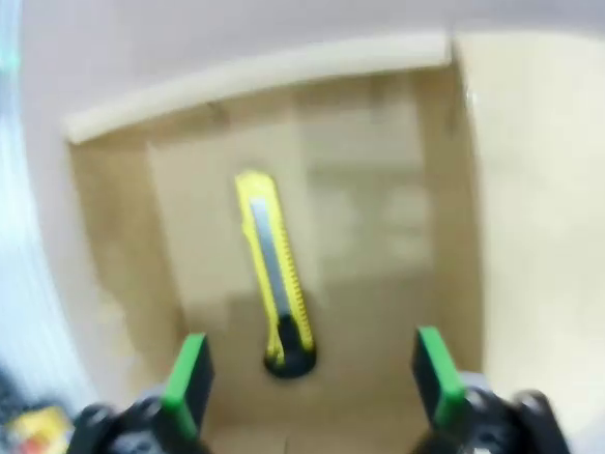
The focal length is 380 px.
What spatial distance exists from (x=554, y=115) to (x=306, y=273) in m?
0.174

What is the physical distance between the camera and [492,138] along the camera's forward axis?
0.451 feet

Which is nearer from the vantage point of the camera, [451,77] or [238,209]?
[451,77]

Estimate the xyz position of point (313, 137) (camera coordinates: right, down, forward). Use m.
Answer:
(0.007, -0.055, 0.227)

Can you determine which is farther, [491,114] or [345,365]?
[345,365]

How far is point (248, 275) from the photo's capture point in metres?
0.247

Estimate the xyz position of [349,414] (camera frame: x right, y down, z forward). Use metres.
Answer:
(0.036, 0.145, 0.265)

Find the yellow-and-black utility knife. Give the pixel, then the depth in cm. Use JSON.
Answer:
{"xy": [275, 270], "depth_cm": 24.1}

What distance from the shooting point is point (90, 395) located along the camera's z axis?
1.463ft

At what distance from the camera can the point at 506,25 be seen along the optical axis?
0.201 m

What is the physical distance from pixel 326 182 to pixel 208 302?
11.5cm

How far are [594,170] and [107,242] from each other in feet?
0.815

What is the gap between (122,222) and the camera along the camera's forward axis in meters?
0.198

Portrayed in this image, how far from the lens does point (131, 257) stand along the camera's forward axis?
202 mm

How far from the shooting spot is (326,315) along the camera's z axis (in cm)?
25.0

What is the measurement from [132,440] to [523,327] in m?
0.170

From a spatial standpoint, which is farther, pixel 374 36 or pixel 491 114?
pixel 374 36

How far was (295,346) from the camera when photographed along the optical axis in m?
0.248
